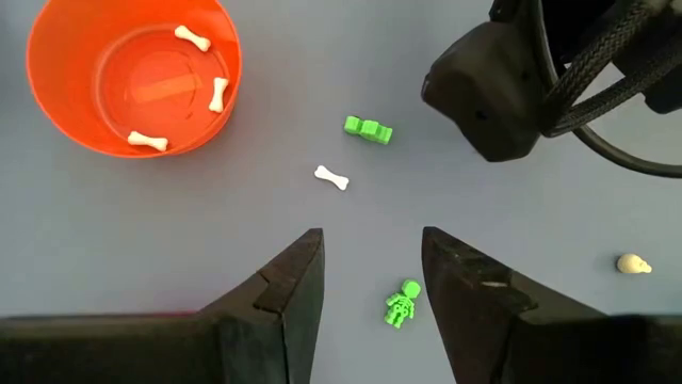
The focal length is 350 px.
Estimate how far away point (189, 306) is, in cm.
23.5
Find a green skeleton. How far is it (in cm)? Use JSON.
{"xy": [402, 304], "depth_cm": 24.5}
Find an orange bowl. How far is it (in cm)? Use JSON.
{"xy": [133, 75], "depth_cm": 24.2}
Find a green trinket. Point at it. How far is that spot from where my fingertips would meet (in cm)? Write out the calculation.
Where the fingertips would meet: pixel (373, 249), depth ~ 10.9 cm
Green trinket: pixel (368, 131), depth ~ 24.9 cm
Ahead = object depth - fingertip depth = 24.9 - 10.9 = 14.0 cm
Right of the fingertips ~ 1.0 cm
Down from the fingertips ~ -6.0 cm
Straight-line distance = sqrt(ahead**2 + right**2 + down**2) = sqrt(14.0**2 + 1.0**2 + (-6.0)**2) = 15.3 cm
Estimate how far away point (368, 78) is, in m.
0.268
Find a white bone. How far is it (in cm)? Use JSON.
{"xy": [331, 177], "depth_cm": 25.4}
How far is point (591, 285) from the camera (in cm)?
27.8
